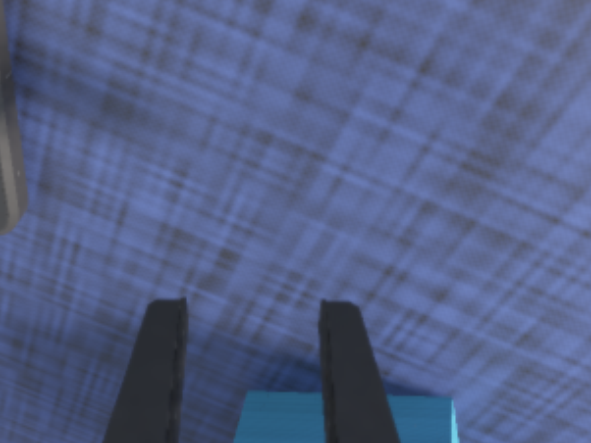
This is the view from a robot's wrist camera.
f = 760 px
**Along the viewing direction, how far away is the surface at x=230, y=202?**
The image puts the surface at x=230, y=202 at a depth of 0.163 m.

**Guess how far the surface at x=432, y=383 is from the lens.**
Relative to the camera, the surface at x=432, y=383 sits at a depth of 0.189 m.

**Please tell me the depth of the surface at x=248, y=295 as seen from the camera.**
Along the camera's viewing axis, the surface at x=248, y=295 is 0.180 m out.

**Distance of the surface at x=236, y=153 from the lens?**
The surface at x=236, y=153 has a depth from the camera of 0.154 m.

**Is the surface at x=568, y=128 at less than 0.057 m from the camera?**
no

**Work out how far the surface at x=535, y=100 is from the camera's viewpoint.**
The z-distance from the camera to the surface at x=535, y=100 is 0.135 m.

